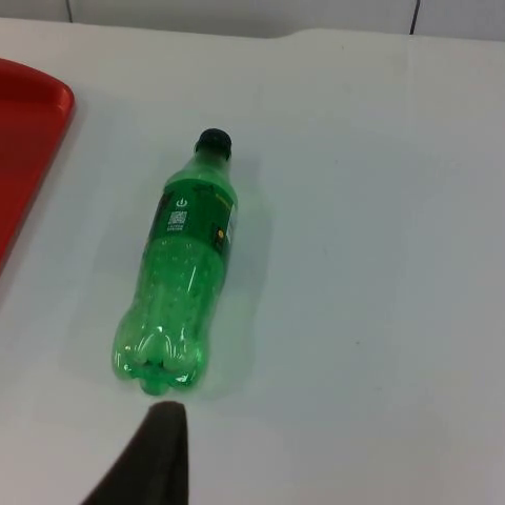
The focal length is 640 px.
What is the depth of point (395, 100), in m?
0.649
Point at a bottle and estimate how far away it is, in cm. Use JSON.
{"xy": [160, 347], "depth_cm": 40.9}
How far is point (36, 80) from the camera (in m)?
0.635
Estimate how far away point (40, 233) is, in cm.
53.7
